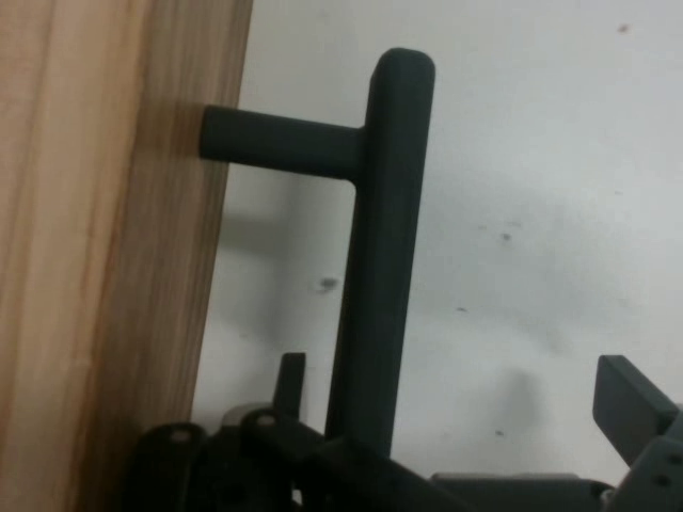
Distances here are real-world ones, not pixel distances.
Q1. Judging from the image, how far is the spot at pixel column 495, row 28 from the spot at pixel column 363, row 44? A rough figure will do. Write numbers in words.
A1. five centimetres

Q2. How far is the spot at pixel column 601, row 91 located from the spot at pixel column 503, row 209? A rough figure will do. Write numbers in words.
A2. six centimetres

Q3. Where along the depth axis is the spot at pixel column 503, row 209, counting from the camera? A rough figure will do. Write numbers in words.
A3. twenty-three centimetres

